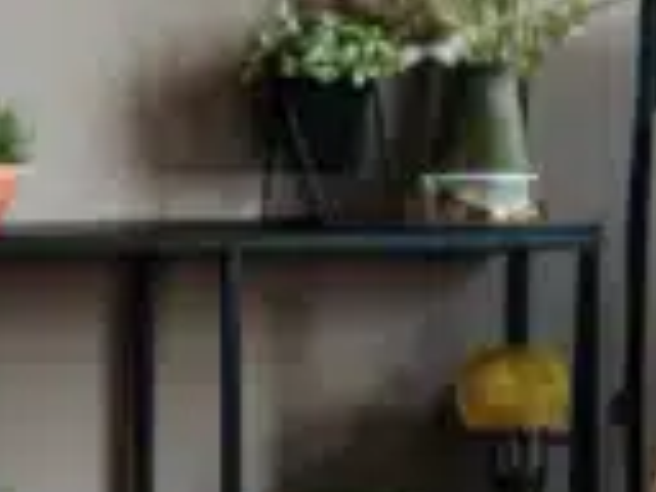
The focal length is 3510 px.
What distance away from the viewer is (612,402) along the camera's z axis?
415 centimetres

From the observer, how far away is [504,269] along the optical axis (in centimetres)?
413

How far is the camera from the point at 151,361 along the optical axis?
3.92 meters

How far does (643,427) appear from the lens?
13.6 feet

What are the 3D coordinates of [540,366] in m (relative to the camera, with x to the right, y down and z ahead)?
(0.23, 0.13, 3.97)

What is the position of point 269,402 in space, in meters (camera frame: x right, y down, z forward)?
(-0.07, 0.18, 4.09)

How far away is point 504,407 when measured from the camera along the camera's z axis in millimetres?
3942

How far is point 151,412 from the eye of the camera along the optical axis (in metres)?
3.95

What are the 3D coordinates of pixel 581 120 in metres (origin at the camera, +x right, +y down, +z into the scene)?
(0.29, -0.15, 4.14)

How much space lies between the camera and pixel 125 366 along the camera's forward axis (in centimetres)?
405

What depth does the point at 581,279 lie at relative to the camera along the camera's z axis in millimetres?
3957

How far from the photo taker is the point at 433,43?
3.96m
